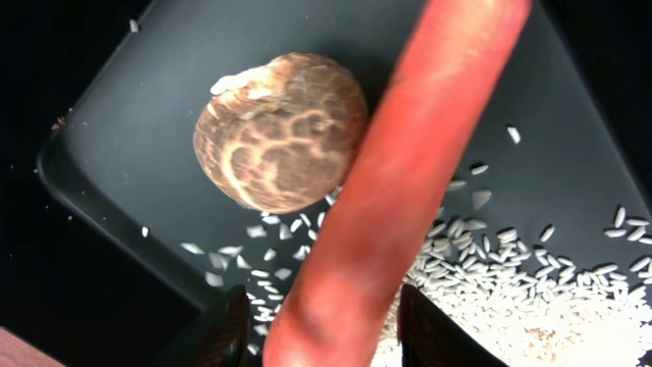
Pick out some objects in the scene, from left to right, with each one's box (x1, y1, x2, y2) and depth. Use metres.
- black tray: [38, 0, 650, 310], 0.118 m
- white rice grain: [506, 125, 522, 145], 0.101 m
- white rice grain: [614, 206, 627, 228], 0.109 m

